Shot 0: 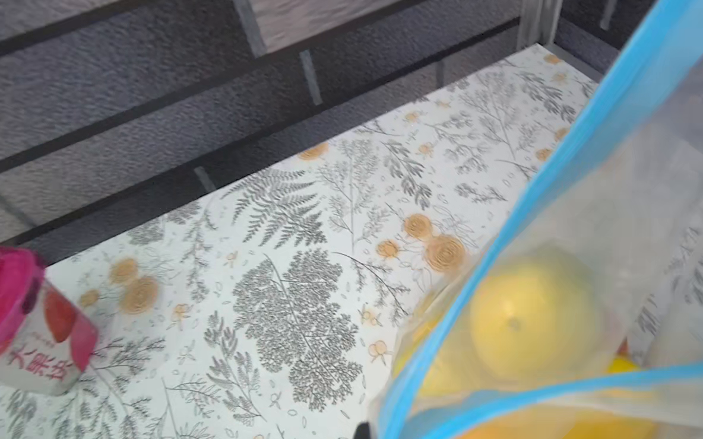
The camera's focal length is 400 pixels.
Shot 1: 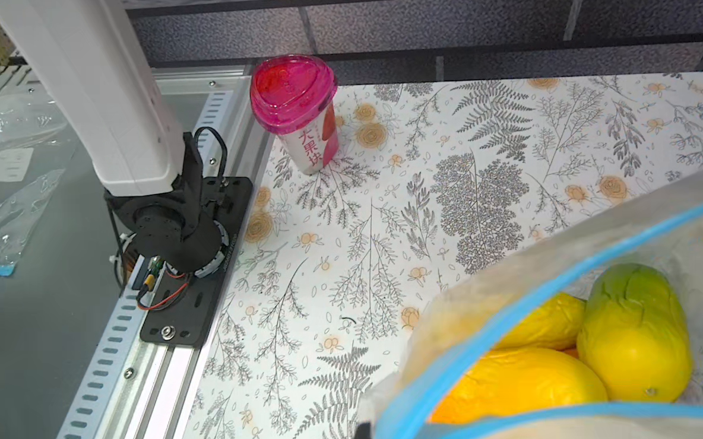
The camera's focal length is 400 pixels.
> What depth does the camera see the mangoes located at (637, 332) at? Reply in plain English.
I'd say 9.8 inches.
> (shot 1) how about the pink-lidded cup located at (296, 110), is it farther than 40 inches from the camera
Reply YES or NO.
NO
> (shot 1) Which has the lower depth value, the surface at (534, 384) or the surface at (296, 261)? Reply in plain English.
The surface at (534, 384) is in front.
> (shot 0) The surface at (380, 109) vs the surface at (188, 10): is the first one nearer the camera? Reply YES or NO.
NO
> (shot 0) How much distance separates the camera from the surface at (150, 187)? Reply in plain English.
About 19.4 inches.
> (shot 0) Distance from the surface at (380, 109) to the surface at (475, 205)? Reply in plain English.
9.0 inches or so.
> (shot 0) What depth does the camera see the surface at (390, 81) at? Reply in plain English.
Depth: 21.4 inches.
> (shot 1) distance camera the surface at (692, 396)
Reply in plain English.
I'd estimate 12.2 inches.
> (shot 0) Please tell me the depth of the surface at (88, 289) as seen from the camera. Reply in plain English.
Approximately 16.9 inches.
